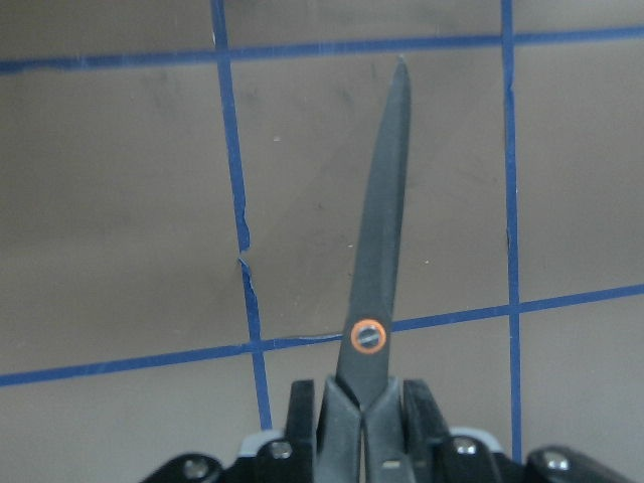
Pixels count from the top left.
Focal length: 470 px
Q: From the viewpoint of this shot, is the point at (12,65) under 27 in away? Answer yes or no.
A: yes
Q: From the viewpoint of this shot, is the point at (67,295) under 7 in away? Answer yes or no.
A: no
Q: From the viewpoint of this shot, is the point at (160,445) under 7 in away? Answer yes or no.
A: no
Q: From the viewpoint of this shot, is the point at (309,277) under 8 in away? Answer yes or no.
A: no
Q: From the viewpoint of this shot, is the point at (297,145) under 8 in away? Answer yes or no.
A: no
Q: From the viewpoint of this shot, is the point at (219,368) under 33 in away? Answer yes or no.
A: yes
